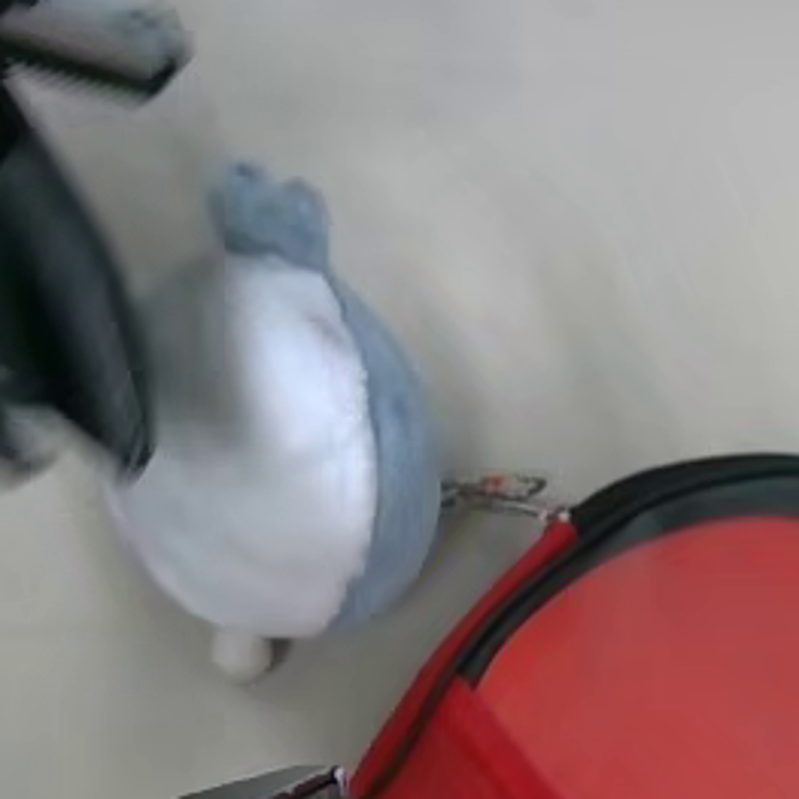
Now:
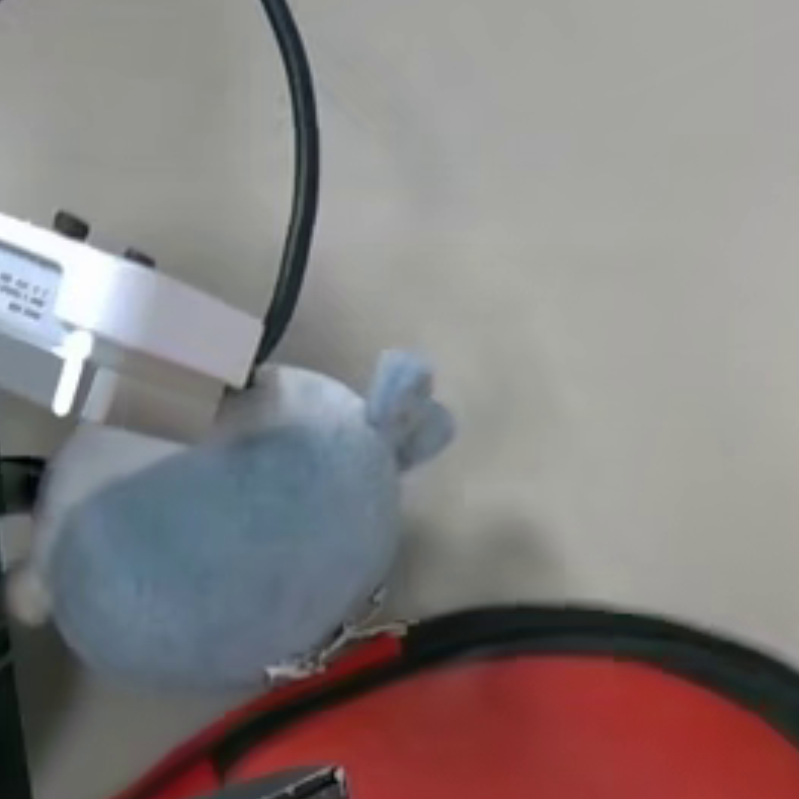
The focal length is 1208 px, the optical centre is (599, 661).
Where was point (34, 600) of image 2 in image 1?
moved
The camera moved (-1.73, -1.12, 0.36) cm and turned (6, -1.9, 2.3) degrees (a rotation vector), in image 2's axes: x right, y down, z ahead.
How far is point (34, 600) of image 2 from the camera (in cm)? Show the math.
Match in image 1: it moved, so can't triangulate
Estimated depth ≈ 25.8 cm
